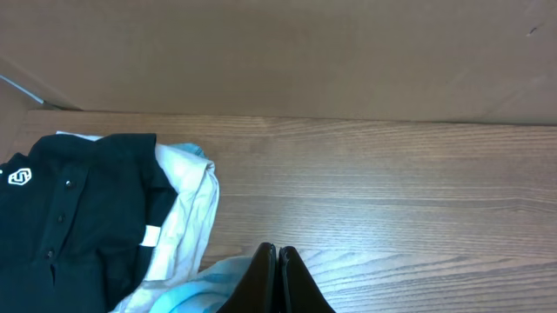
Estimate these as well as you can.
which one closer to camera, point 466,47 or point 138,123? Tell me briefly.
Looks like point 466,47.
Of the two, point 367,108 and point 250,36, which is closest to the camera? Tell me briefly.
Point 250,36, I think.
